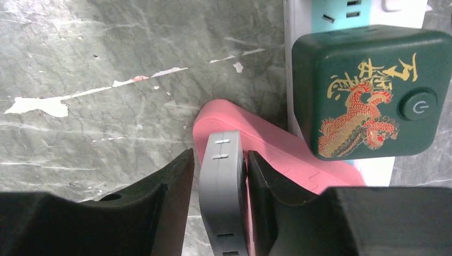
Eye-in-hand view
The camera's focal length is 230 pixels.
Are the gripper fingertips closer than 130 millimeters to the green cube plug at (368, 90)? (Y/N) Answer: Y
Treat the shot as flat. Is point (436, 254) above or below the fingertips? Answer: below
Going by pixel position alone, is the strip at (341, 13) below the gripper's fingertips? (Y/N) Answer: N
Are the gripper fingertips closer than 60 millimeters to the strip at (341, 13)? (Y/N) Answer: N
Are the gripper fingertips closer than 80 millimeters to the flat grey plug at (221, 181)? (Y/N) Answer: Y
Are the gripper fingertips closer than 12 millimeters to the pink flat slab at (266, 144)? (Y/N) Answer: N
